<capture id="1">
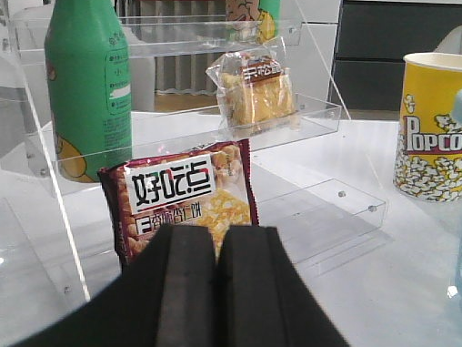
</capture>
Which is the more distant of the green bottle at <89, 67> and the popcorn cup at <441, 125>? popcorn cup
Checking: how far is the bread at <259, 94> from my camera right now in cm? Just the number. 47.7
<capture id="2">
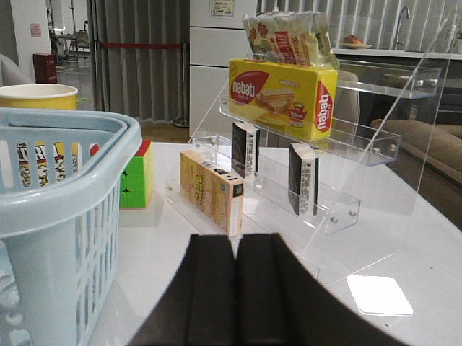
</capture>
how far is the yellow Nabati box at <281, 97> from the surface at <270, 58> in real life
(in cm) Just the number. 10.4
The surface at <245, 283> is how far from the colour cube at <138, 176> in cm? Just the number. 49.1
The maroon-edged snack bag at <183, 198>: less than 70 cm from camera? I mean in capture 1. yes
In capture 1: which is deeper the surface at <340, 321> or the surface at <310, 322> surface at <340, 321>
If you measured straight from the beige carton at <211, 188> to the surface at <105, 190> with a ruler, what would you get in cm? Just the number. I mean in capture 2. 28.8
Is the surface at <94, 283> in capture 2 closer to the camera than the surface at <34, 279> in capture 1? yes
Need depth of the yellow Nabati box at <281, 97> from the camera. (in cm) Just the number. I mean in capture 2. 49.4
